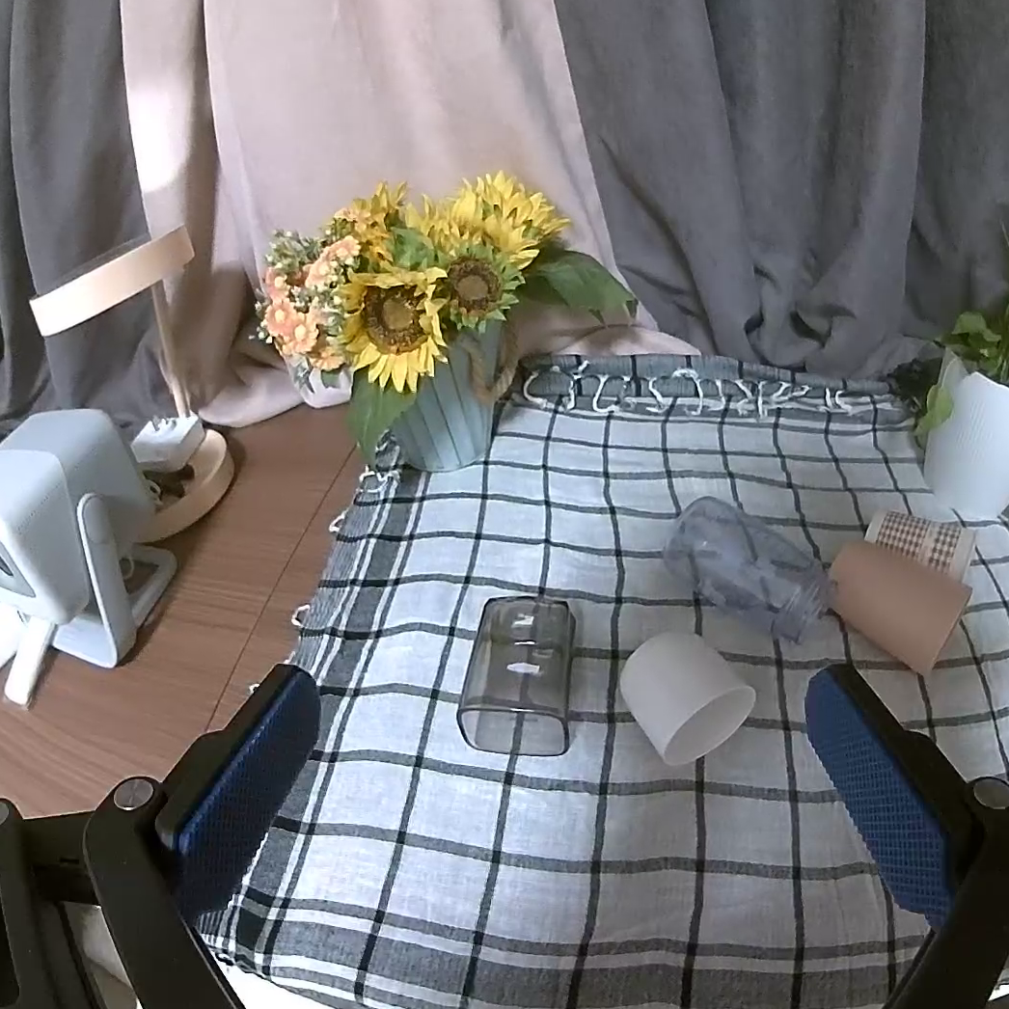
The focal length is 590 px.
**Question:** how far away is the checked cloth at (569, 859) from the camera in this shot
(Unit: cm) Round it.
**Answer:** About 30 centimeters

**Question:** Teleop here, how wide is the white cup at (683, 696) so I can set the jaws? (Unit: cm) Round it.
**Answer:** About 6 centimeters

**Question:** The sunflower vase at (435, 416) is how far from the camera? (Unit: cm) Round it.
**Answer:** About 53 centimeters

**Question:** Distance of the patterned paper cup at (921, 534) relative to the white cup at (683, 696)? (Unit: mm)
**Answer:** About 250 millimeters

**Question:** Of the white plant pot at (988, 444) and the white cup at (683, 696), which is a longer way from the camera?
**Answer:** The white plant pot

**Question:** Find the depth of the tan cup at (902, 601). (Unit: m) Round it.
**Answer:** About 0.36 meters

